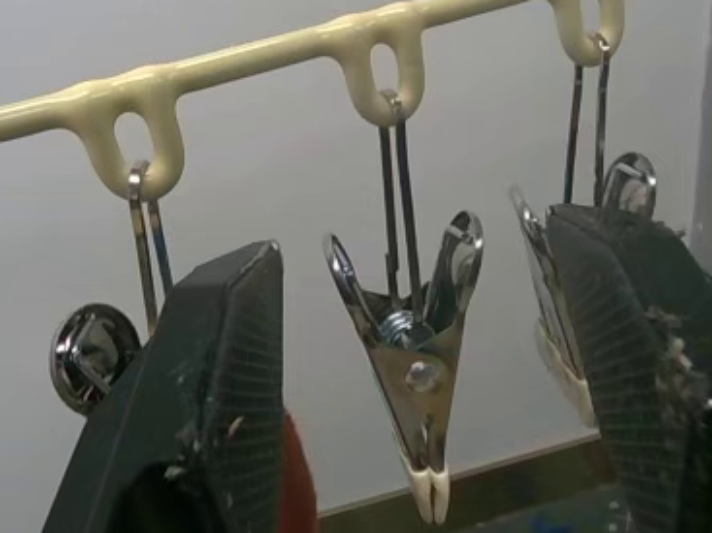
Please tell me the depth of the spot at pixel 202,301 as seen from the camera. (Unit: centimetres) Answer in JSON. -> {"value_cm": 8.4}
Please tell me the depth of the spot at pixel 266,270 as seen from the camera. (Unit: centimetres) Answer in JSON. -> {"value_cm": 10.2}
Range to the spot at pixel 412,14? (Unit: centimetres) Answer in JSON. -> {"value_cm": 13.2}
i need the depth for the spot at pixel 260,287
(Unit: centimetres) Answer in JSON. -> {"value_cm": 9.4}
